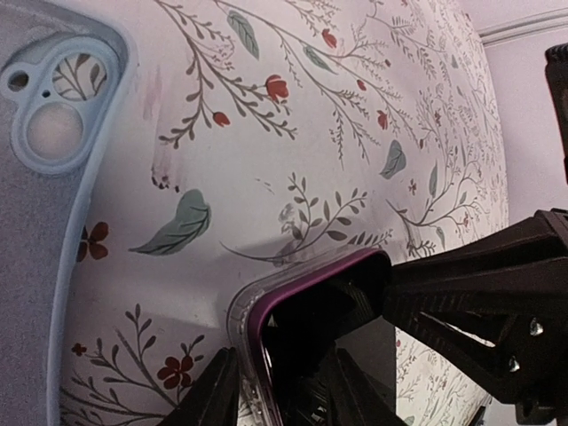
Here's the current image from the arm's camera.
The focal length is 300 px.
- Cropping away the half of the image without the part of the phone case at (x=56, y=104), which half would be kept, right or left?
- Left.
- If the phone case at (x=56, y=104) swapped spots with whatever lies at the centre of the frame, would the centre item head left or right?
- Left.
